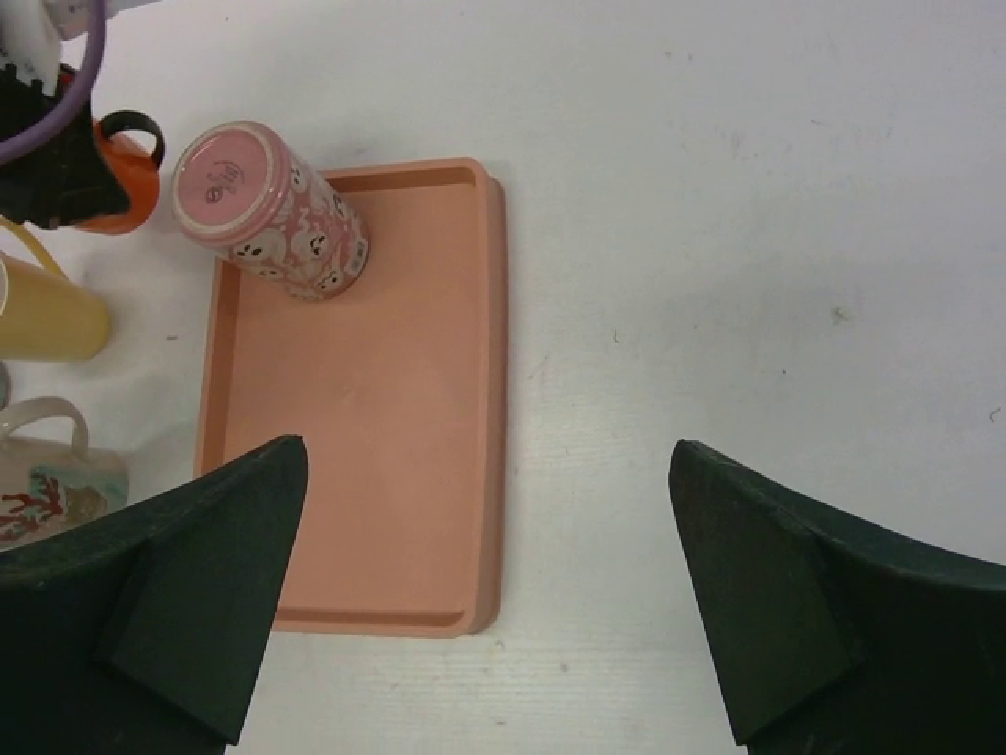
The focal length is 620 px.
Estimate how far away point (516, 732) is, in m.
0.404
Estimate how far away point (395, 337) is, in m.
0.464
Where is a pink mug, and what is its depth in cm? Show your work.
Position in the image: (269, 213)
Edges: (190, 145), (344, 289)
Span in the image = √((344 - 190)² + (289 - 145)²) = 211 px
Real span ≈ 13.7 cm
Depth = focal length × real span / span in the image = 620 × 13.7 / 211 = 40.3 cm
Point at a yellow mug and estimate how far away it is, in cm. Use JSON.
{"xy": [55, 315], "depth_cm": 49.5}
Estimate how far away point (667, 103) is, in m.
0.455
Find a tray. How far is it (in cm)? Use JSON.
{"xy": [395, 474], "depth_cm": 44.5}
